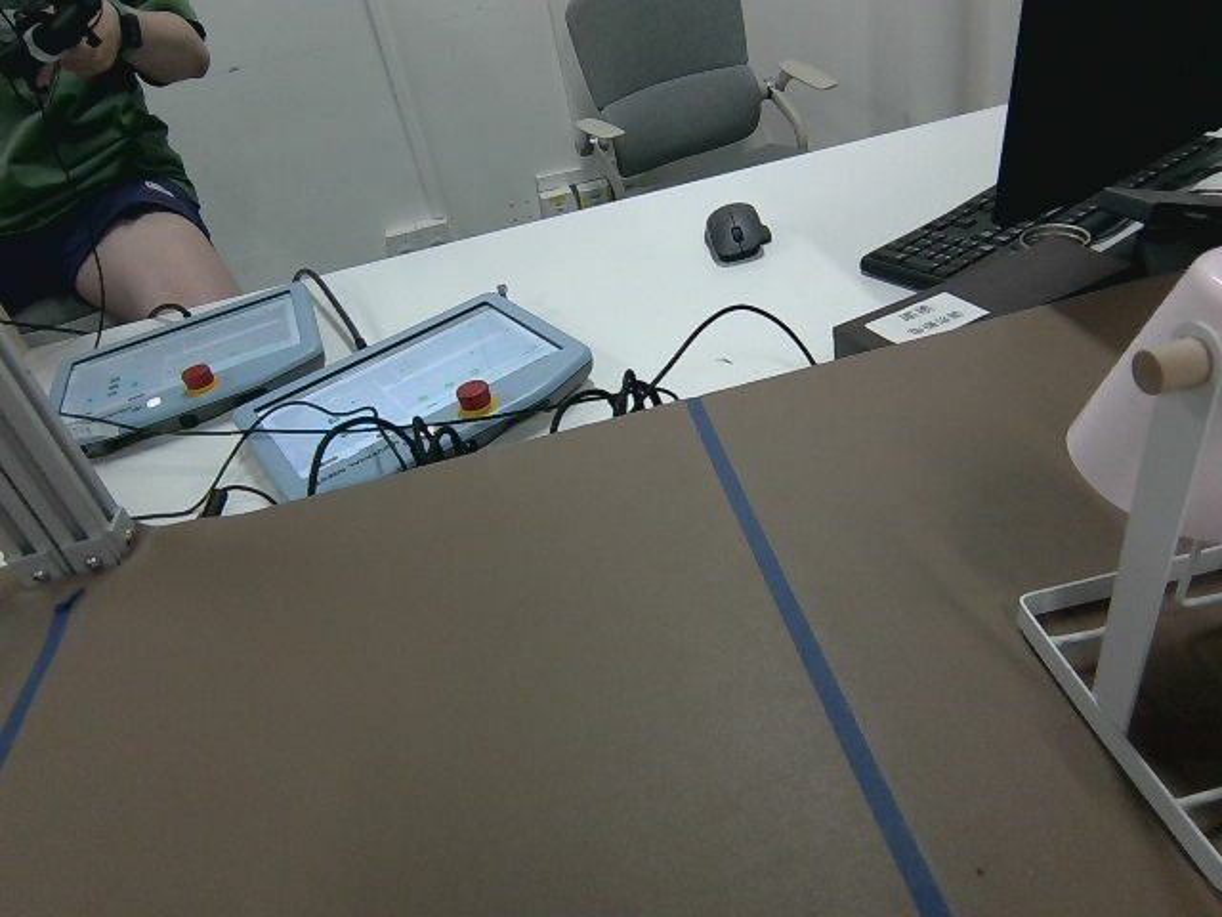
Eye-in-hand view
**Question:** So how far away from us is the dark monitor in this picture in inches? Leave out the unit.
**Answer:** 23.7

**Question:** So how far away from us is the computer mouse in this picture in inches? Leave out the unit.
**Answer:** 38.8

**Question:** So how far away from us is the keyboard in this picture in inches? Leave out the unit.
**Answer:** 34.3

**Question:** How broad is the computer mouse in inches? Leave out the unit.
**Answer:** 2.5

